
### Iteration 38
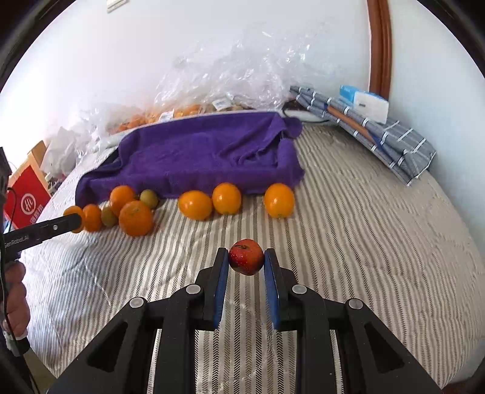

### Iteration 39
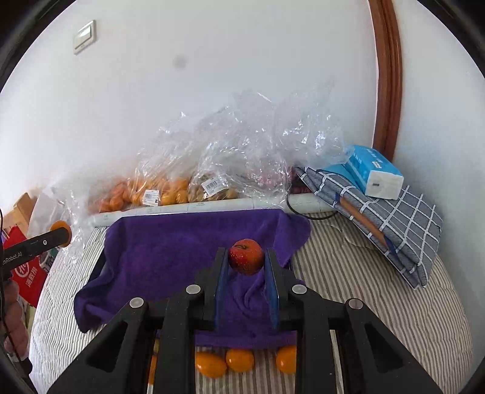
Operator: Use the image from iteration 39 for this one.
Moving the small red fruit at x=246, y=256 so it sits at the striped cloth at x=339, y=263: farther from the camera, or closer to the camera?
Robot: Farther.
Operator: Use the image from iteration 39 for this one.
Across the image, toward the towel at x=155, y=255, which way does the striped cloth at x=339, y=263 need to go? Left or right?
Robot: Left.
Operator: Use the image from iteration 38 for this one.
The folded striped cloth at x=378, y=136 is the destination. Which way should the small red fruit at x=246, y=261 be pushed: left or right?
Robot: Right.
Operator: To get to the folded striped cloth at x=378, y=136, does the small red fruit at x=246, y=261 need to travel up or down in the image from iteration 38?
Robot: Up.
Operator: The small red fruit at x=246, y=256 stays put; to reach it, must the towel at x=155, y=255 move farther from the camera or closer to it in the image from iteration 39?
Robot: Closer.
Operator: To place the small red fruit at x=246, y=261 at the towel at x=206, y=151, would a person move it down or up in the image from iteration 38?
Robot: Up.
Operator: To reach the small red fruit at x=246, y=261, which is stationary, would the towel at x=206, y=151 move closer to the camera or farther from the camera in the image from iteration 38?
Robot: Closer.
